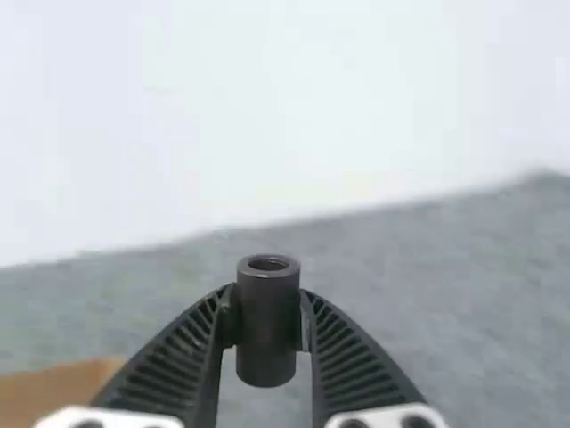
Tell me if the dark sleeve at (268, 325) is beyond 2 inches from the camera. Yes.
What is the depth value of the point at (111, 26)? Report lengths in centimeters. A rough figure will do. Close to 31 centimeters.
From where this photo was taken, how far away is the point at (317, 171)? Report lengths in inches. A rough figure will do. It's roughly 17 inches from the lens.
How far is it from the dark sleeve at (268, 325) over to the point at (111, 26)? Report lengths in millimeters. Roughly 294 millimeters.
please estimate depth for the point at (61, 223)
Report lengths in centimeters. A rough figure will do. Close to 36 centimeters.
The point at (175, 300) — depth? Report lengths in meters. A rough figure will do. It's roughly 0.31 meters from the lens.
